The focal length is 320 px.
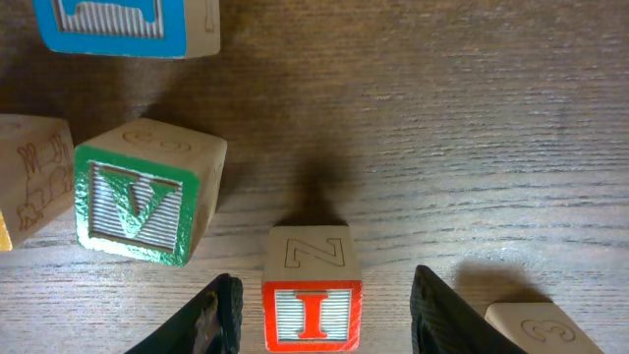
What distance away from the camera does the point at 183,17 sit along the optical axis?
0.218ft

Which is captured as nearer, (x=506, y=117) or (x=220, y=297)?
(x=220, y=297)

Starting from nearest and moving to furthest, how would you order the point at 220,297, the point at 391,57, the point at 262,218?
1. the point at 220,297
2. the point at 391,57
3. the point at 262,218

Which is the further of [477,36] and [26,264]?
[26,264]

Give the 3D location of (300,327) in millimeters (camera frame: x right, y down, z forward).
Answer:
(-5, 47, 100)

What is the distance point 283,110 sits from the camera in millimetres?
104

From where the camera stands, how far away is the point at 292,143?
4.28 inches

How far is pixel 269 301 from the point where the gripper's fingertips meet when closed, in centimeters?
1.3

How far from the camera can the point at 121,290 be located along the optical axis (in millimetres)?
131

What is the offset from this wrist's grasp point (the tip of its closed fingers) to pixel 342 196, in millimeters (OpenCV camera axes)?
(11, -27, 21)

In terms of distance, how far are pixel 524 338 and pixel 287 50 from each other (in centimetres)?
13.6

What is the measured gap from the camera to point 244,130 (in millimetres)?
107

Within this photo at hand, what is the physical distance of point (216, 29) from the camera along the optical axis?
0.092 meters

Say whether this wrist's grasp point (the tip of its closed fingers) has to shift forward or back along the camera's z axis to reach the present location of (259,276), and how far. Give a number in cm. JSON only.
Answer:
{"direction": "forward", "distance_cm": 3.5}

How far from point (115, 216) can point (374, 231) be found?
0.086m

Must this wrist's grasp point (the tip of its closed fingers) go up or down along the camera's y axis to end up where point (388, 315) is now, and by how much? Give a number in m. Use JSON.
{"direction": "down", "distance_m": 0.026}

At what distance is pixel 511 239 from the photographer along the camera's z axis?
0.410 ft

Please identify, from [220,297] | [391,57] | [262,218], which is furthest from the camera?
[262,218]

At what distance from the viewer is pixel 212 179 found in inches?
3.80

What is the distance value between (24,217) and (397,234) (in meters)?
0.120

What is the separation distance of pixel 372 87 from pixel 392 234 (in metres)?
0.056

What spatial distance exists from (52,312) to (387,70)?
0.167 m

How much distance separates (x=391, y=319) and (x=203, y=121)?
0.369 ft

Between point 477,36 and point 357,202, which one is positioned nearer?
point 477,36

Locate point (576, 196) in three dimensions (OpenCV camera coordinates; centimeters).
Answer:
(9.8, 0.7, 11.9)

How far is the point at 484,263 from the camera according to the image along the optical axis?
0.424 feet

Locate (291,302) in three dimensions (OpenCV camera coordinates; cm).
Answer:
(-0.7, 3.8, 9.6)
